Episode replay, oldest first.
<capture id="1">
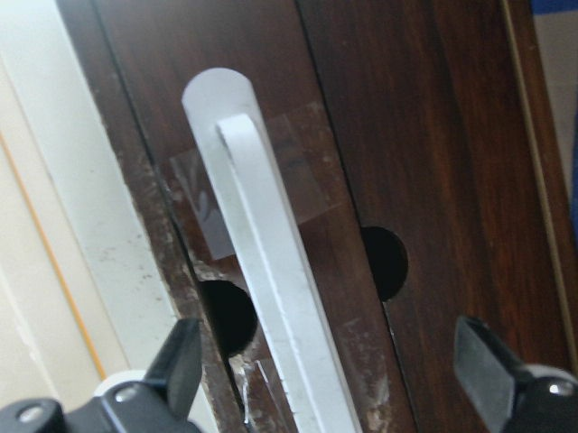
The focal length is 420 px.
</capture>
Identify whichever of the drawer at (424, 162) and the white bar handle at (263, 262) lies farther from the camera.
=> The drawer
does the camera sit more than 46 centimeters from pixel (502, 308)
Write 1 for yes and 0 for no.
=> 0
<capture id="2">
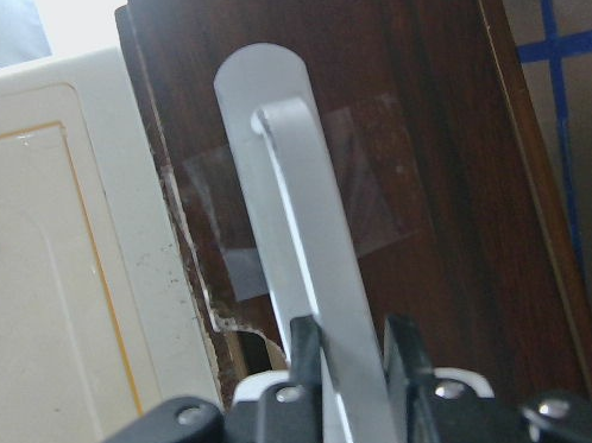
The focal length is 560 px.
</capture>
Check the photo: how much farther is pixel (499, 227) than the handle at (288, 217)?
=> 14.9 centimeters
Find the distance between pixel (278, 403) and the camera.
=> 10.8 centimeters
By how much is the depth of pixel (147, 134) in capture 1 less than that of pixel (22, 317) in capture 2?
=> 10.4 centimeters
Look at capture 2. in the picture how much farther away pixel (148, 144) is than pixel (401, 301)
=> 9.7 centimeters
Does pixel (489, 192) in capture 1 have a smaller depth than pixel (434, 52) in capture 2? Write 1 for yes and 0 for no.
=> 1
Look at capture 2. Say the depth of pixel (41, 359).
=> 28.5 centimeters
